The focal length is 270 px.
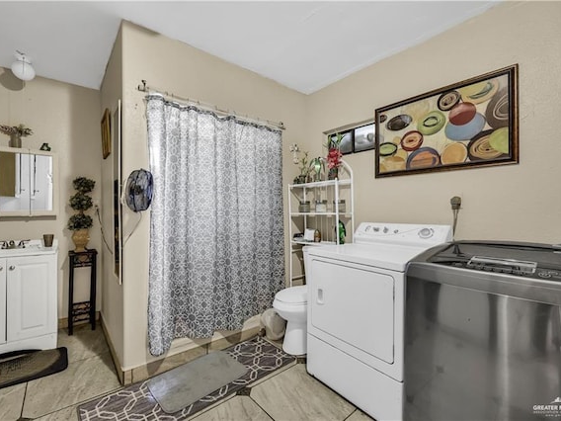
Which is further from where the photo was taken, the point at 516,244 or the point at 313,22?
the point at 313,22

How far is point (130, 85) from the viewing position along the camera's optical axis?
1.92m

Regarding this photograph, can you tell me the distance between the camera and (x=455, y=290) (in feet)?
4.17

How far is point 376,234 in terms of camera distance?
225cm

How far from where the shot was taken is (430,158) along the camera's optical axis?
7.12 feet

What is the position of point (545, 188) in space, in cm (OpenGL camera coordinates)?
(163, 14, -171)

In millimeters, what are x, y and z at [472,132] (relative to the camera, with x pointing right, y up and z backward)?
(1364, 552, -1967)

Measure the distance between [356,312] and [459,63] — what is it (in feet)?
6.37

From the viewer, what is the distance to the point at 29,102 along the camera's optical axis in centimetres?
260

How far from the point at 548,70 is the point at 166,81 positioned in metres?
2.56

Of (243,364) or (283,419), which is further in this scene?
(243,364)

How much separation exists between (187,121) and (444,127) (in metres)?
2.00

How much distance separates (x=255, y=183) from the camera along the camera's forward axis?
8.41 ft

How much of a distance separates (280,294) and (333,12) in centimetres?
218

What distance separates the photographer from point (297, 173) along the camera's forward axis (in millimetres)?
3032

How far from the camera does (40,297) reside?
225 cm

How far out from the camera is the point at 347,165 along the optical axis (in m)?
2.75

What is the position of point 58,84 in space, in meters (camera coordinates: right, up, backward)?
(-2.31, 1.31, -2.75)

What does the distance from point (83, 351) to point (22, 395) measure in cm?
56

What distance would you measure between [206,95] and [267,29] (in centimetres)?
71

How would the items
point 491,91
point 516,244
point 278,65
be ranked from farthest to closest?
1. point 278,65
2. point 491,91
3. point 516,244

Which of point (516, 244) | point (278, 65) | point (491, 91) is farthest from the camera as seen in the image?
point (278, 65)

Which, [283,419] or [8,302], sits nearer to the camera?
[283,419]
